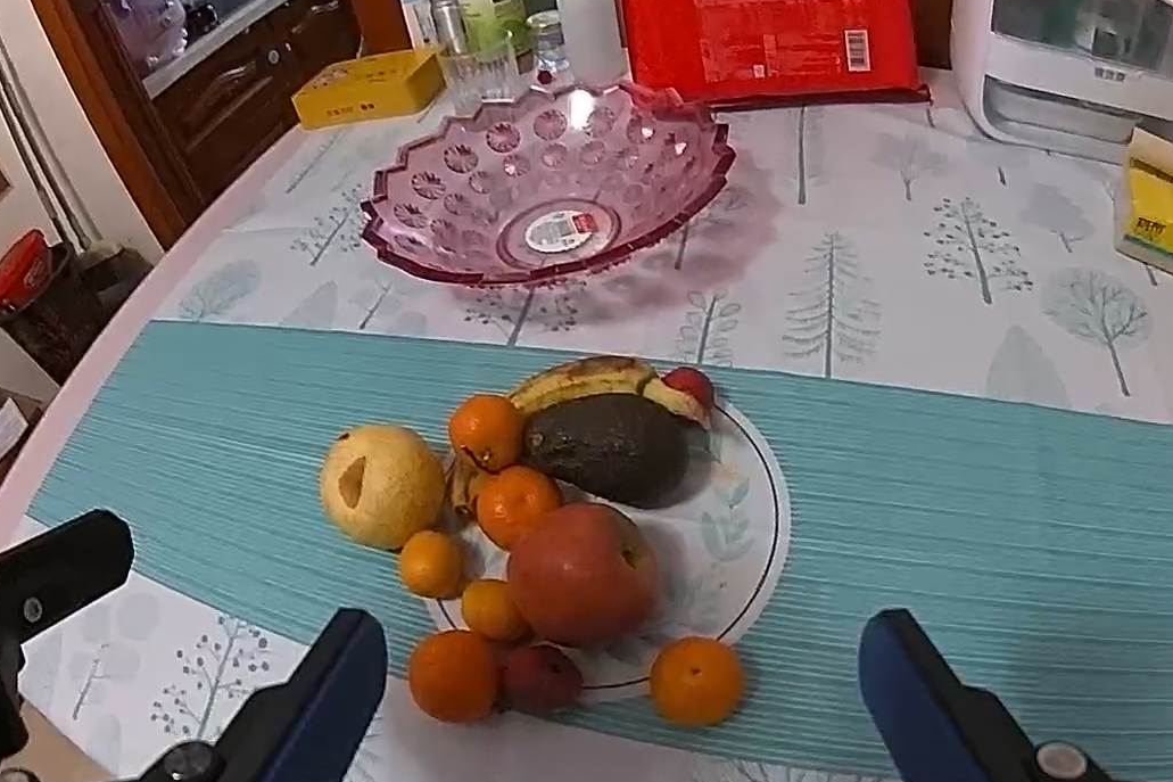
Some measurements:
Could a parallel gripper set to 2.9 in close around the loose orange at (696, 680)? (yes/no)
yes
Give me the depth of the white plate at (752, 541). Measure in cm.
35.2
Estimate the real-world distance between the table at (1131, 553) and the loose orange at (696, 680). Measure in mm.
256
